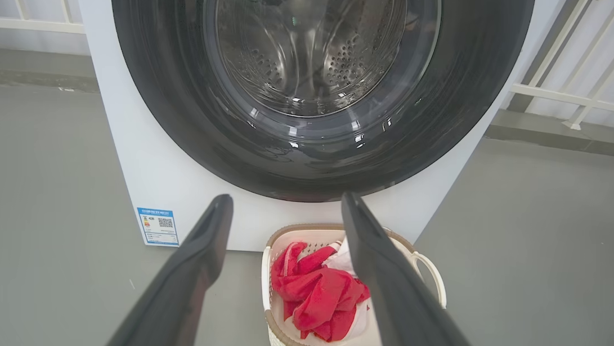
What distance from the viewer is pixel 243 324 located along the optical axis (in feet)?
1.73

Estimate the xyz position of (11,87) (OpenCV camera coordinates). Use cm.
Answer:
(-127.8, -37.5, 103.4)

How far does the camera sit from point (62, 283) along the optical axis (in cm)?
51.5

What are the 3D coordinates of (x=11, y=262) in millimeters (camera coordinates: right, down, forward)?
(-653, 198, 525)

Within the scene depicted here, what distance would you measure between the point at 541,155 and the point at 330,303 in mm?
1519

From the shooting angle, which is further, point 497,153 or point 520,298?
point 497,153

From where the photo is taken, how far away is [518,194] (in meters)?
1.09

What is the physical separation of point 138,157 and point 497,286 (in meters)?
0.89

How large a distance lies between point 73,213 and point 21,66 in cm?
90.9

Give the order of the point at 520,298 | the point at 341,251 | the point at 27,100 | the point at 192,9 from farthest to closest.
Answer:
the point at 27,100 > the point at 520,298 > the point at 341,251 > the point at 192,9

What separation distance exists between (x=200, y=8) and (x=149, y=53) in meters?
0.09

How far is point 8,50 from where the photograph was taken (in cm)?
111.3

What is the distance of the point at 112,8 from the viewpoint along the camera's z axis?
0.980 feet

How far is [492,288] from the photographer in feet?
2.31

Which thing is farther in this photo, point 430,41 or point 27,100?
point 27,100

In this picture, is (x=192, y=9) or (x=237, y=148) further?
(x=237, y=148)

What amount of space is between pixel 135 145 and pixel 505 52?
1.826 feet

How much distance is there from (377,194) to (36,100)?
1394 mm

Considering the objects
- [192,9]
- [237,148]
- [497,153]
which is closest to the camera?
[192,9]

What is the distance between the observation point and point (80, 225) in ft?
2.06

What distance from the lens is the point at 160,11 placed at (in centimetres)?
31.4

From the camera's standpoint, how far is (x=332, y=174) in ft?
1.51

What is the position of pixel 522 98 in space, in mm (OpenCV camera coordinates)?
(1222, -420, 1594)
